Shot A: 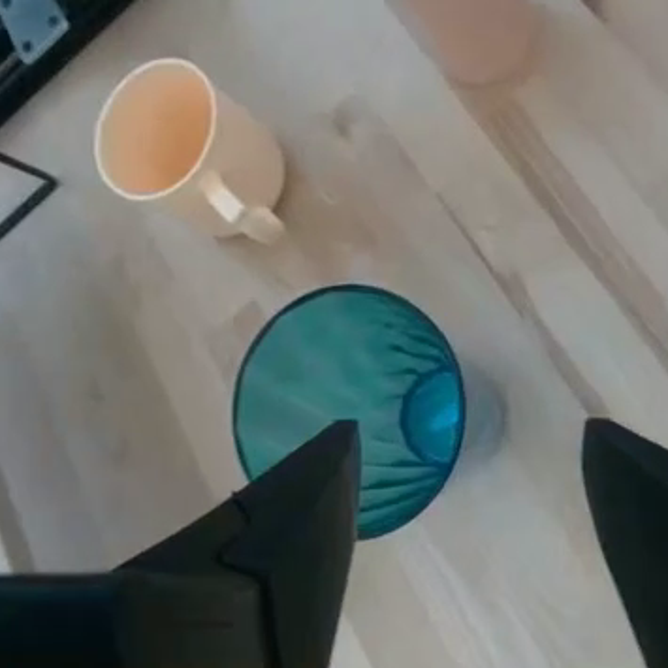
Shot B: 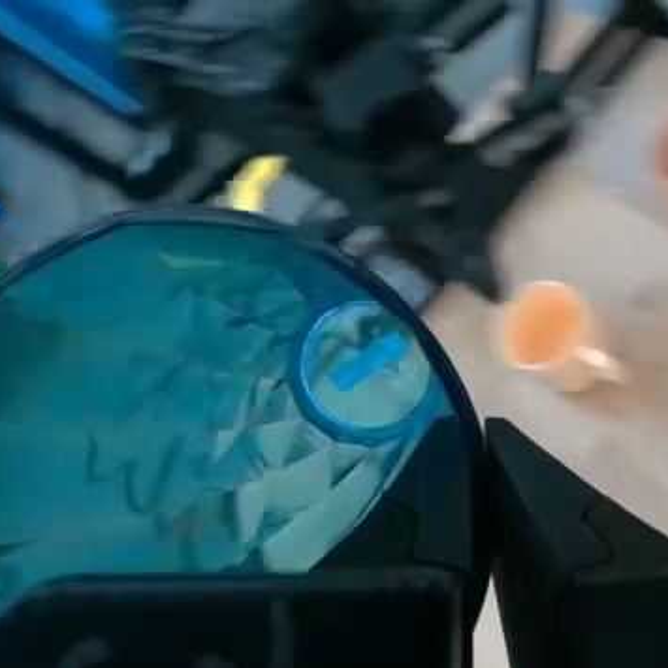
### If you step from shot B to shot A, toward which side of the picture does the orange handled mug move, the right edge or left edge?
left edge

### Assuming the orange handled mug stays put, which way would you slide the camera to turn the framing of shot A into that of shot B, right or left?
left

